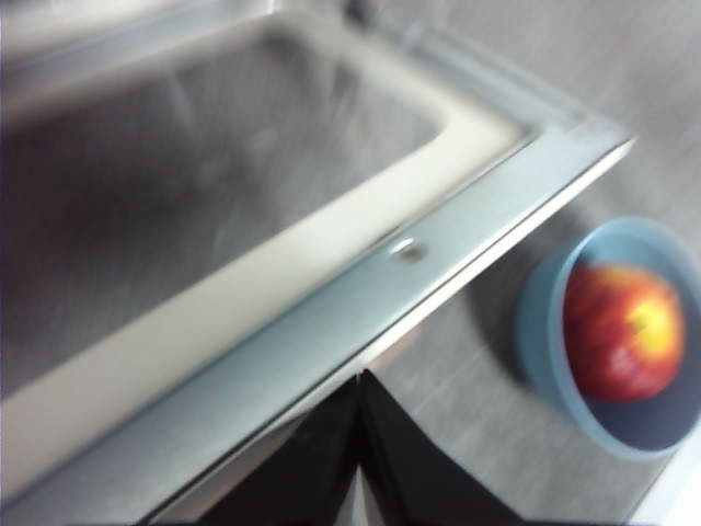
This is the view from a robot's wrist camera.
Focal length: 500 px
Check whether the distance from the camera to pixel <571, 79> exceeds 200 mm. True or false?
=> True.
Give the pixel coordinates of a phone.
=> Not visible.
I need the actual distance from pixel <600, 136> to pixel <558, 363>, not the on-screen one. Measure in millimeters.
=> About 119 mm.
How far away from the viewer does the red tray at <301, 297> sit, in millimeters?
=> Not found.
